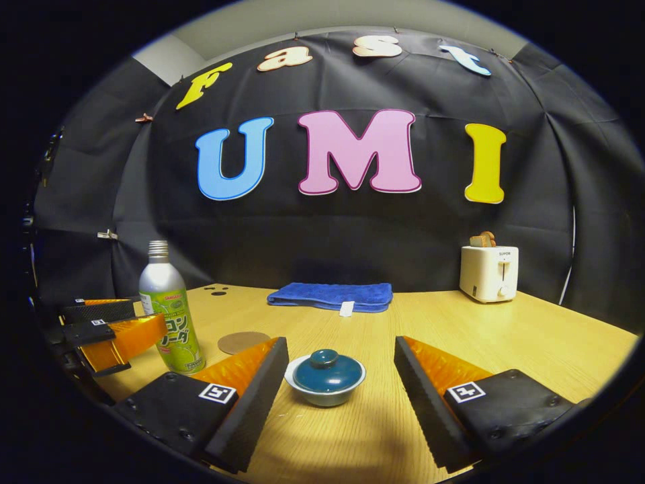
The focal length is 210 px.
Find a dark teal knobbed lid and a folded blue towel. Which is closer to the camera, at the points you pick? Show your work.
Dark teal knobbed lid: at (324, 378), depth ≈ 16.0 cm
Folded blue towel: at (332, 296), depth ≈ 60.5 cm
Comparison: 16.0 < 60.5
Answer: dark teal knobbed lid
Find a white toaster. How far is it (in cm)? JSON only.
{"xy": [488, 272], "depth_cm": 47.3}
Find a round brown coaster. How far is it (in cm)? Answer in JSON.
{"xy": [243, 341], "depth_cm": 31.6}
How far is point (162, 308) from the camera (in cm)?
17.1
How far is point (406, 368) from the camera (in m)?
0.106
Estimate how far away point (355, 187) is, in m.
0.630
